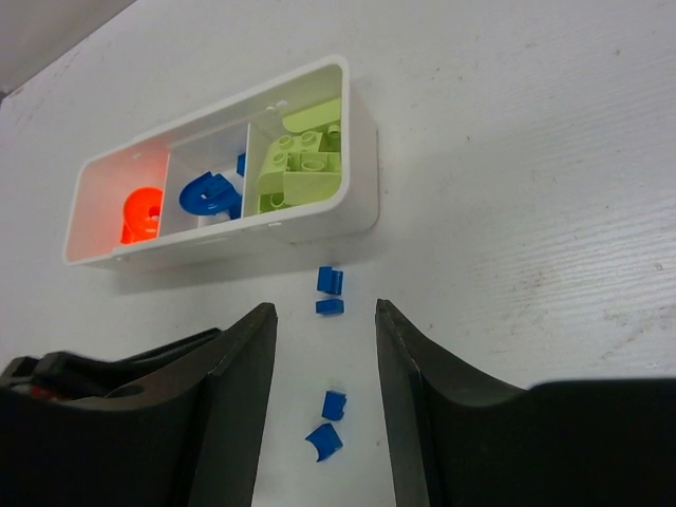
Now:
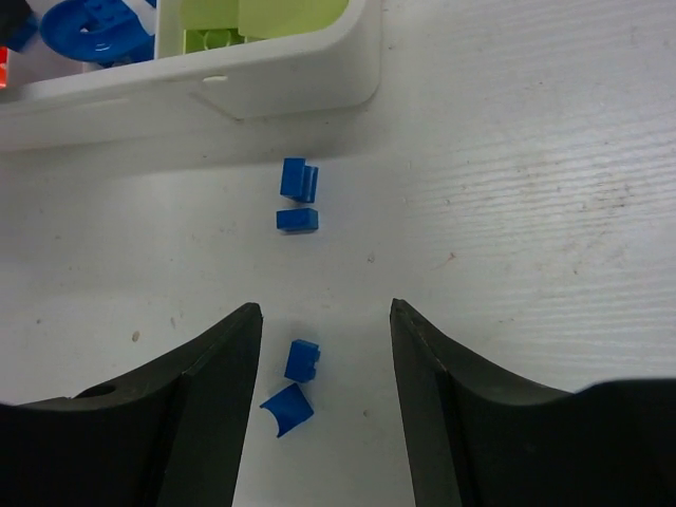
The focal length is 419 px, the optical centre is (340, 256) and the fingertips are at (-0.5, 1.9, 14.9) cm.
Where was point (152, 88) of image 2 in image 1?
[239, 232]
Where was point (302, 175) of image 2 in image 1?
[330, 277]
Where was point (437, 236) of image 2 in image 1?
[421, 312]
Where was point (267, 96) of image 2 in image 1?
[307, 230]
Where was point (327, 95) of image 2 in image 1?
[343, 227]
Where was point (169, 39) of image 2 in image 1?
[250, 201]
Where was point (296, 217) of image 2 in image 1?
[328, 305]
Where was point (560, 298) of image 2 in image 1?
[503, 352]
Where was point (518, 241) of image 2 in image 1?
[473, 313]
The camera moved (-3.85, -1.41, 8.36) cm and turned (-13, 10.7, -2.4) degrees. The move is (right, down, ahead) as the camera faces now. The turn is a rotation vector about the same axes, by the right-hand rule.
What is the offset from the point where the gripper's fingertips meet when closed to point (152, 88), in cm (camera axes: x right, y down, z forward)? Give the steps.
In image 1: (239, 232)
Lens distortion: small, but there's too little parallax to triangulate reliably
Depth by eye: about 14.4 cm
Right of the camera = (x - centre x) * depth / focal length = (152 - 340) * 14.4 / 419 = -6.5 cm
Down from the camera = (y - centre y) * depth / focal length = (88 - 256) * 14.4 / 419 = -5.8 cm
From the fingertips = (right, down, depth) - fingertips = (-6.5, -5.8, 14.4) - (-0.5, 1.9, 14.9) = (-6.0, -7.7, -0.5) cm
Would the fingertips close on that exact spot? no
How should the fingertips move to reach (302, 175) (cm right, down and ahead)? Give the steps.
In image 1: (330, 277)
Lens distortion: small
With the camera's turn undone = (330, 277) rotated by (13, -10.7, 2.4) degrees = (250, 178)
Disparity in x = 250 - 302 = -52 px
Pixels from centre = 250 - 340 = -90 px
Depth = (focal length * move right - pixels from centre * move ahead) / disparity = (419 * (-3.85) - (-90) * 8.36) / (-52) = (-1613.15 - (-752.4)) / (-52) = -860.75 / (-52) = 16.6 cm
Right of the camera = (x - centre x) * depth / focal length = (302 - 340) * 16.6 / 419 = -1.5 cm
Down from the camera = (y - centre y) * depth / focal length = (175 - 256) * 16.6 / 419 = -3.2 cm
From the fingertips = (right, down, depth) - fingertips = (-1.5, -3.2, 16.6) - (-0.5, 1.9, 14.9) = (-1.0, -5.1, 1.7) cm
Would the fingertips close on that exact spot? no
